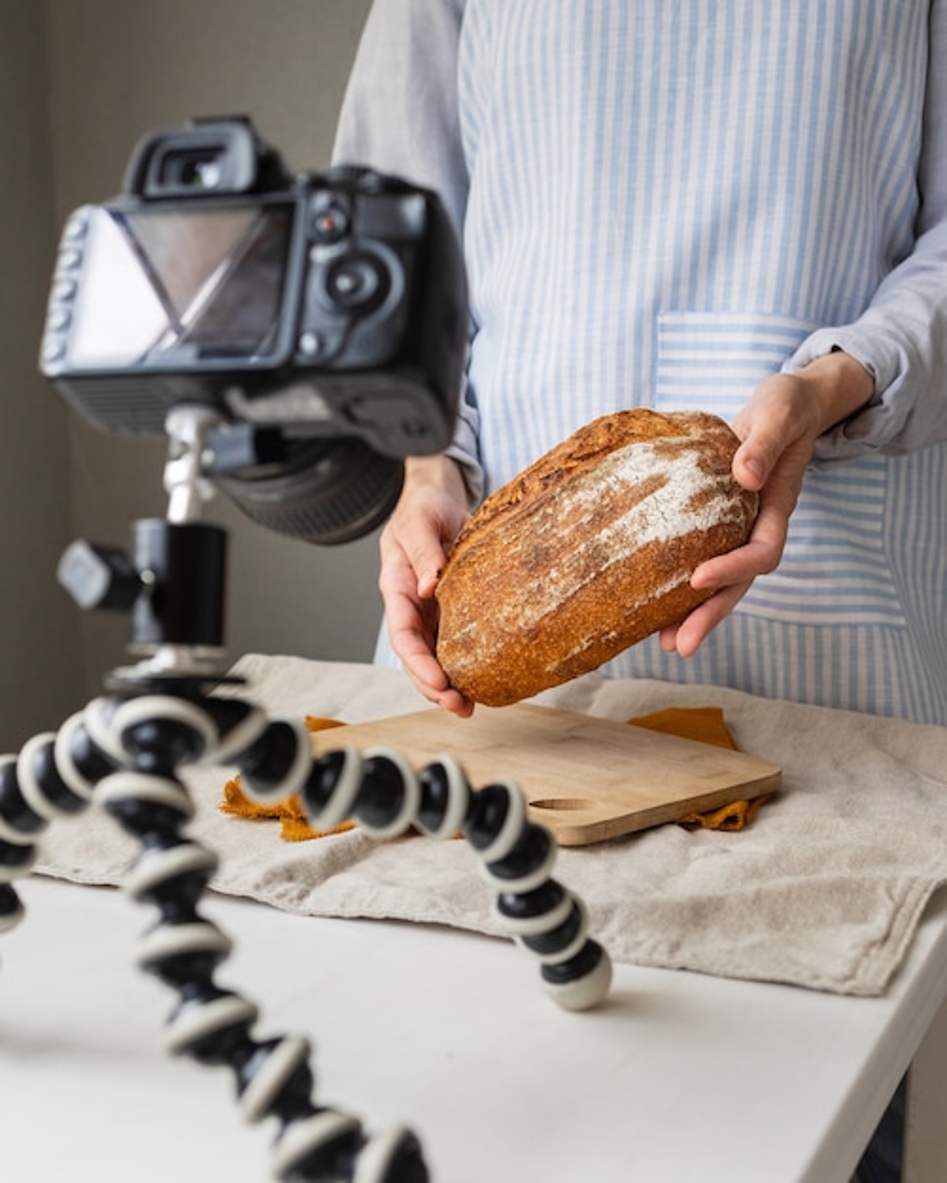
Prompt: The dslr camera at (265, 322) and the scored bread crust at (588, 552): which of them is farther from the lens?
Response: the scored bread crust

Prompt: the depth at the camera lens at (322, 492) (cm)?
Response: 71.3 cm

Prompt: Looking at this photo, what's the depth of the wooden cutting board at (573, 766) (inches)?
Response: 39.4 in

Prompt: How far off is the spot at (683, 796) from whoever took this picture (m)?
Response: 0.947 m

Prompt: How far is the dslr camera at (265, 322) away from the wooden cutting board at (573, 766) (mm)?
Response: 397 mm

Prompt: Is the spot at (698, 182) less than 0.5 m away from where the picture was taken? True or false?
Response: false

